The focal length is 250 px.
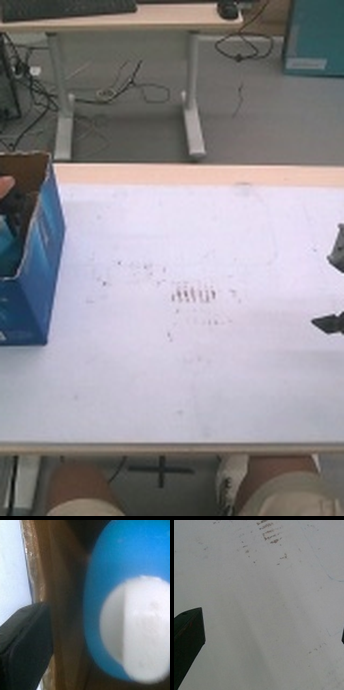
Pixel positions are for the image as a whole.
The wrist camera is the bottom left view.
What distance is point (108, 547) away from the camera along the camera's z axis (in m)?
0.11

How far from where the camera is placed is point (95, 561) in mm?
111

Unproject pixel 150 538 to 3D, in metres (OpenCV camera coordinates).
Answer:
(0.030, -0.030, 0.108)

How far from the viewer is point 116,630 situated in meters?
0.10

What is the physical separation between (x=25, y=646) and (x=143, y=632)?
0.04 metres

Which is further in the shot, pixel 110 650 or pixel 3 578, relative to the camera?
pixel 3 578

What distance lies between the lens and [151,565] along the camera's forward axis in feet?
0.34

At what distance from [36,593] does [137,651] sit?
4.9 cm

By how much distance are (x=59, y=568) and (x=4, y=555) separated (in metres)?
0.17

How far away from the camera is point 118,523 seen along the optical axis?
0.363 ft

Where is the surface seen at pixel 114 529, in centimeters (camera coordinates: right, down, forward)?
(1.5, -3.6, 11.6)

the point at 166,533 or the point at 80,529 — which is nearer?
the point at 166,533

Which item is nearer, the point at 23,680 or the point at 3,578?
the point at 23,680

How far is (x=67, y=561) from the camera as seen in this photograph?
0.572 feet

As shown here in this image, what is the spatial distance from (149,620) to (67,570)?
3.75 inches

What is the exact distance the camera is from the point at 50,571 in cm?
13.4

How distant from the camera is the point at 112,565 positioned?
0.11 meters

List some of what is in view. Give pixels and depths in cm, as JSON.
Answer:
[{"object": "blue bottle", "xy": [141, 560], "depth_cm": 10.5}, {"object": "white cap", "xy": [145, 628], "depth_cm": 8.9}]
